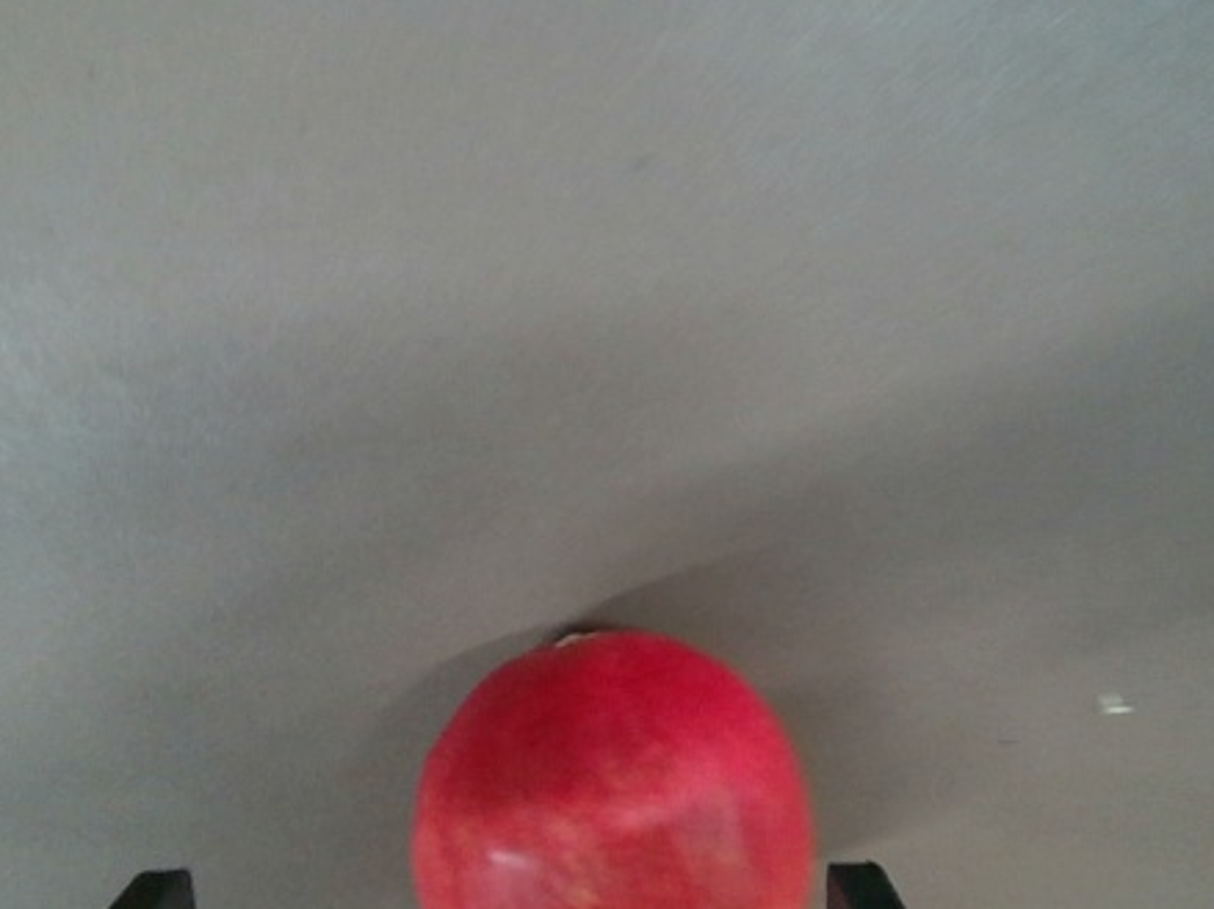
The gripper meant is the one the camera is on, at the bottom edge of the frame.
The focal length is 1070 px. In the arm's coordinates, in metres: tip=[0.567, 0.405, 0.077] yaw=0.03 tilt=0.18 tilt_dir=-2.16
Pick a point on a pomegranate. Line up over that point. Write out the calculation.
Pomegranate: at (612, 846)
Spot straight below the gripper: (528, 831)
Error right in the picture ≈ 0.014 m
Error up in the picture ≈ -0.002 m
Picture right, in the arm's axes = (cos(yaw), sin(yaw)) = (cos(0.03), sin(0.03)) = (1.000, 0.030)
Picture up, in the arm's axes = (-sin(yaw), cos(yaw)) = (-0.030, 1.000)
Move = error right × picture right + error up × picture up = 0.014 × (1.000, 0.030) + (-0.002) × (-0.030, 1.000) = (0.014, -0.002) m
Target = tip + move = (0.567, 0.405) + (0.014, -0.002) = (0.581, 0.403) m
Distance to move = √(0.014² + (-0.002)²) = 0.014 m
Lined up already (within 0.02 m)? 0.014 < 0.02, so yes
